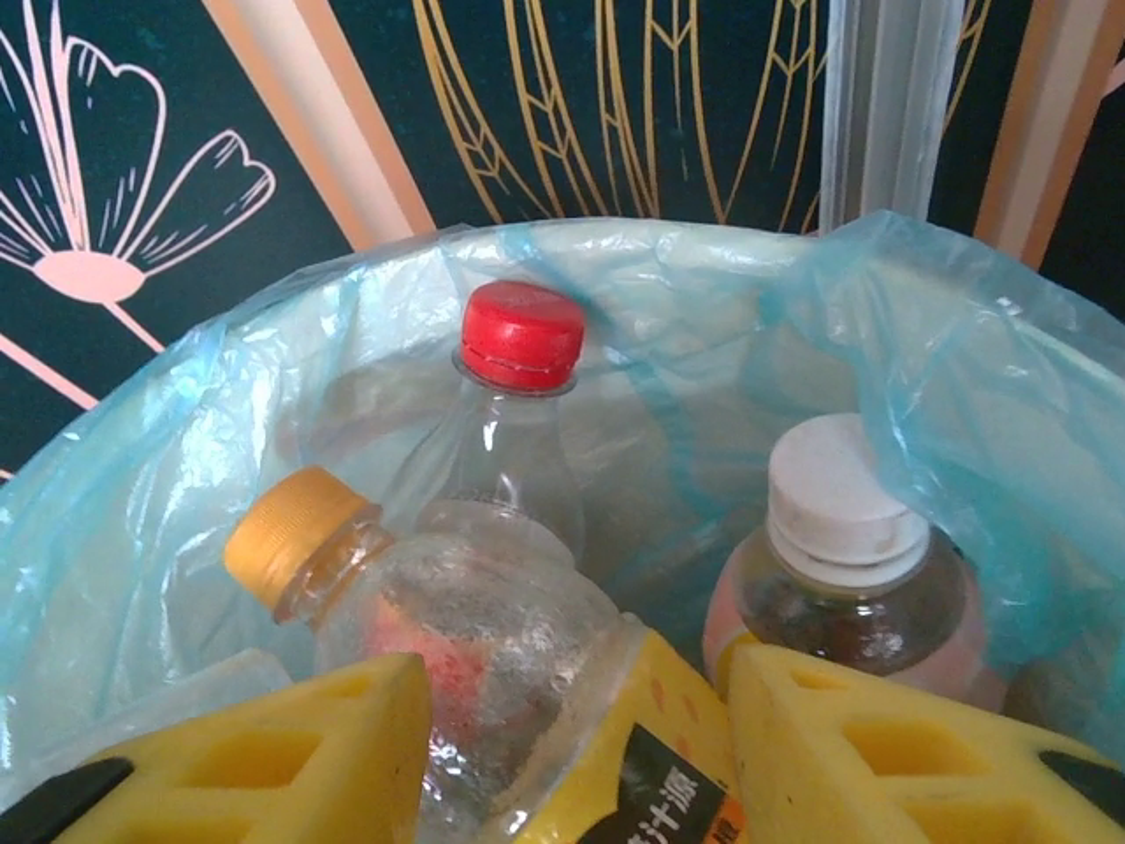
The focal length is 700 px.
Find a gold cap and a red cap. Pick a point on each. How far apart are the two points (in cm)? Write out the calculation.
Gold cap: at (310, 505), depth ≈ 14.3 cm
Red cap: at (521, 333), depth ≈ 16.0 cm
Offset across the image ≈ 5.7 cm
Depth offset = 16.0 - 14.3 = 1.7 cm
Straight-line distance = sqrt(offset across the image^2 + depth offset^2) = sqrt(5.7^2 + 1.7^2) = 5.9 cm
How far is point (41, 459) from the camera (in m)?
0.159
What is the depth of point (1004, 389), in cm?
11.9
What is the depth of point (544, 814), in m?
0.106
